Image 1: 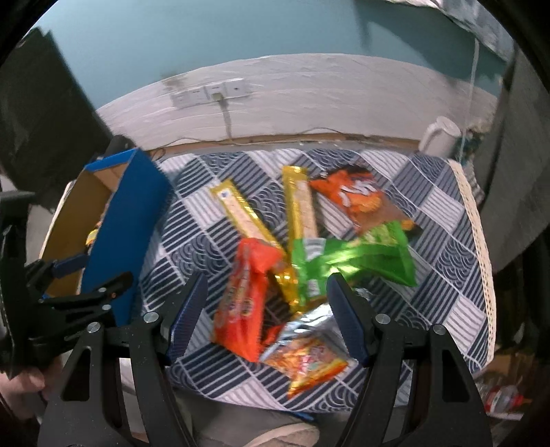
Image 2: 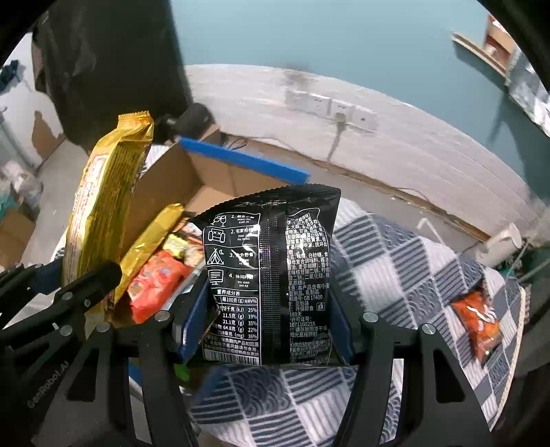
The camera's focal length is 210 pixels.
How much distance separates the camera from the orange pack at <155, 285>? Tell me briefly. Looks like 216 mm.
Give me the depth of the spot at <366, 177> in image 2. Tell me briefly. It's 832 mm away.
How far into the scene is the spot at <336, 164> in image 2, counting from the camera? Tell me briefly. I'd estimate 866 mm.
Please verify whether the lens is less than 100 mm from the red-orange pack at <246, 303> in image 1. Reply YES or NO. NO
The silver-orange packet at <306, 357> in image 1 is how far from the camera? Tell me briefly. 179 mm.
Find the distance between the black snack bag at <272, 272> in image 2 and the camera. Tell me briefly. Roughly 99 mm.
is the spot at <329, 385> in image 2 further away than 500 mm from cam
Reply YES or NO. NO
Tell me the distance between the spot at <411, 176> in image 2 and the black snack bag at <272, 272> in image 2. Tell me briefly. Somewhere around 868 mm.
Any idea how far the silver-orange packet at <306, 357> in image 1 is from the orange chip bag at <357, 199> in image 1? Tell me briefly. Around 196 mm.
